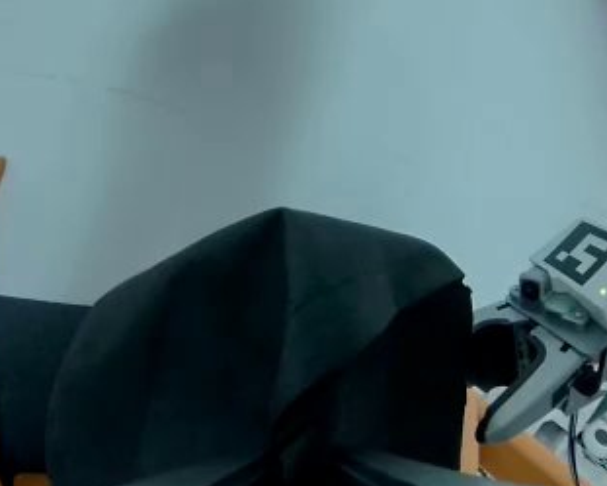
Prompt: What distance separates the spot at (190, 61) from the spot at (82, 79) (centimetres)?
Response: 13.7 centimetres.

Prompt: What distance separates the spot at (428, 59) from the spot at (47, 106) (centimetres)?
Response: 62.9 centimetres.

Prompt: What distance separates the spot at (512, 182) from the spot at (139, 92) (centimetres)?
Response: 91.5 centimetres.

